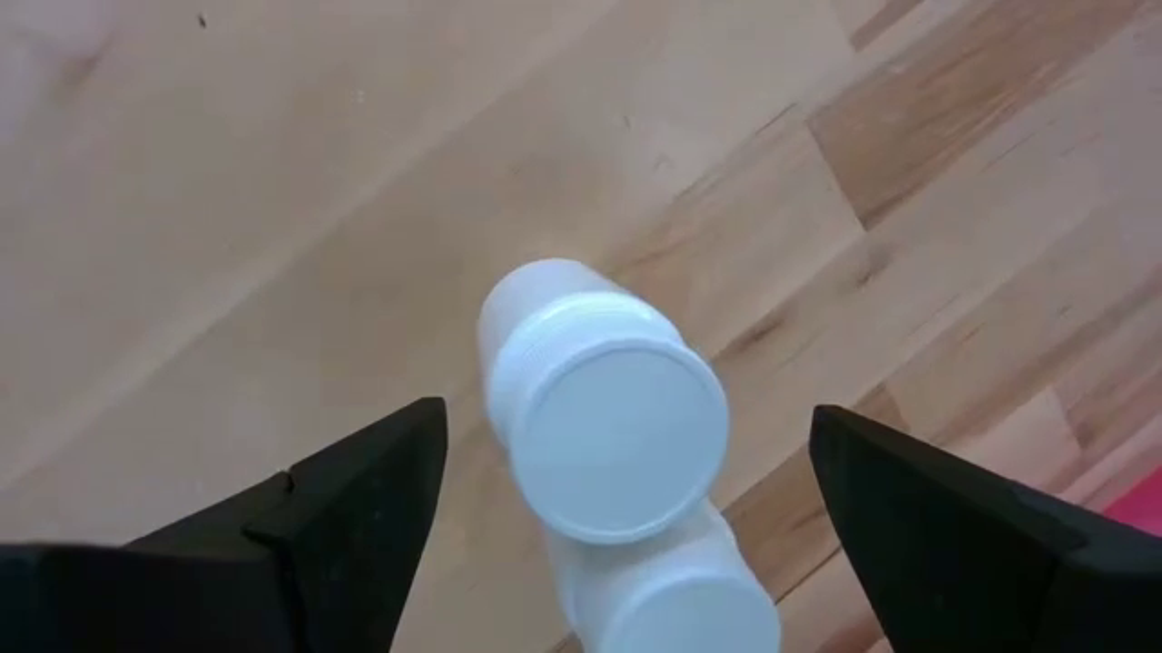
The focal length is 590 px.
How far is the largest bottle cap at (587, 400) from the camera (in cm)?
8.9
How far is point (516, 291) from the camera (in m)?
0.13
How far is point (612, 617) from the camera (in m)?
0.10
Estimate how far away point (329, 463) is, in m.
0.08
